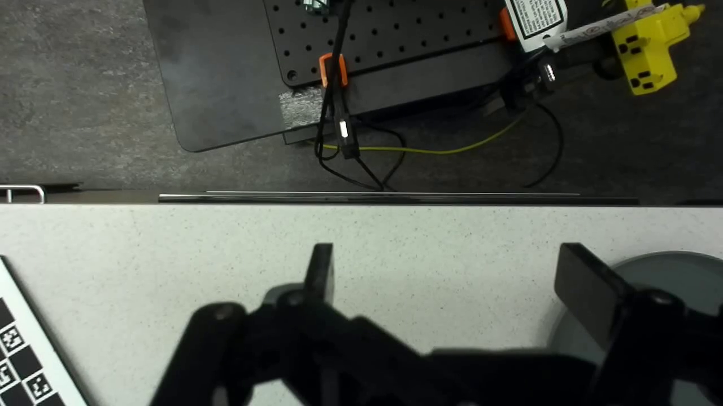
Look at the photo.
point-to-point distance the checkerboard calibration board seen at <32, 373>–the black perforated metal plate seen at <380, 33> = 21.3 inches
